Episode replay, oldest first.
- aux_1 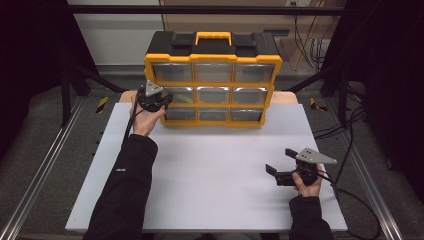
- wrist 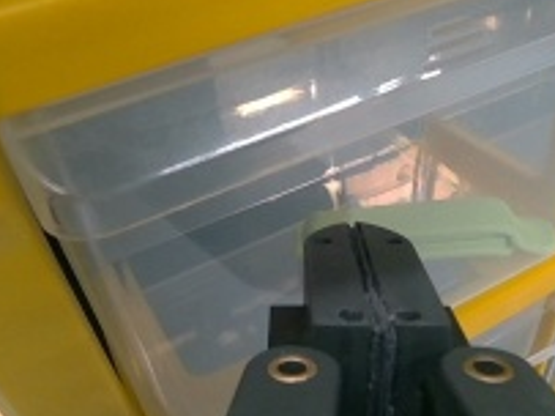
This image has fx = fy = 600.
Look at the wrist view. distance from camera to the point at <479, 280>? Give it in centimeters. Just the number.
14.0
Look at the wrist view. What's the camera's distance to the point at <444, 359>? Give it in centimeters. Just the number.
7.5
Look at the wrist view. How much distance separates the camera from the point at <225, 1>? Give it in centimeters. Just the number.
7.2
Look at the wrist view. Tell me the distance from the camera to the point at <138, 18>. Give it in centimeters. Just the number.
6.8
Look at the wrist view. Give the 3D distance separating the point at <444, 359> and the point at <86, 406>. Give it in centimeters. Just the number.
5.5
